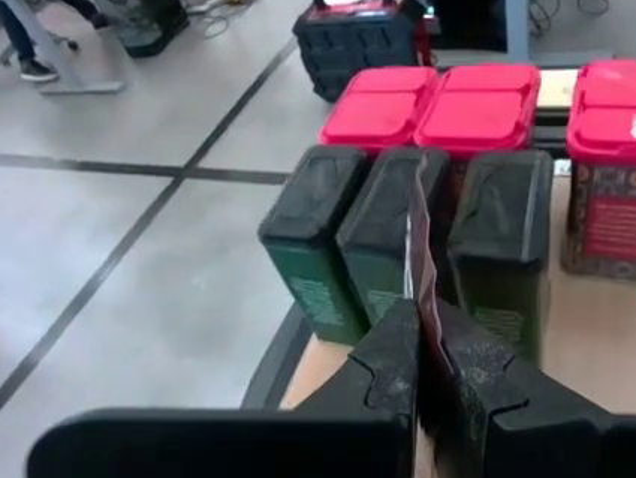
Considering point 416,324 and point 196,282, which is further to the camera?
point 196,282

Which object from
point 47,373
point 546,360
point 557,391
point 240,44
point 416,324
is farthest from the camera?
point 240,44

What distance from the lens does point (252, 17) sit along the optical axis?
3323 millimetres

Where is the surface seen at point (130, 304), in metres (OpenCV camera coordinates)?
(-0.635, 0.226, 1.752)

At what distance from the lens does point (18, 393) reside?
5.348 feet

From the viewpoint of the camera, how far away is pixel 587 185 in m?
0.182

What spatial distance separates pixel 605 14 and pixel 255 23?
7.009ft

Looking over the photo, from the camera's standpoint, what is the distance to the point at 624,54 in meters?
1.792

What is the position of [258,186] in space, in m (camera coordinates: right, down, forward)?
(-0.233, -0.212, 1.994)

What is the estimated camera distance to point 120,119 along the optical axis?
9.156 ft

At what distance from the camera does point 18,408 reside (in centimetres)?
159.0

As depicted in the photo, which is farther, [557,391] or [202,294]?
[202,294]

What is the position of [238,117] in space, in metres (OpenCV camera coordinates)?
(-0.380, -0.595, 2.426)

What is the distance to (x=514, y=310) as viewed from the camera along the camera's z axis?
0.166 metres

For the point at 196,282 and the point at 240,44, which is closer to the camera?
the point at 196,282

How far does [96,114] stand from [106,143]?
400 millimetres

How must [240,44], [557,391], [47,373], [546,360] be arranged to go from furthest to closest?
[240,44]
[47,373]
[546,360]
[557,391]

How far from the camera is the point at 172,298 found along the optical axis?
5.612ft

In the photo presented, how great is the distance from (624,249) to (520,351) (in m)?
0.068

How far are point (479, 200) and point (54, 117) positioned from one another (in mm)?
3385

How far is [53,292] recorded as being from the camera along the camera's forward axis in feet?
6.343

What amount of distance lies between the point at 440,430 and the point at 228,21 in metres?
3.702

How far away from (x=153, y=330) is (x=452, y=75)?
156.7 cm
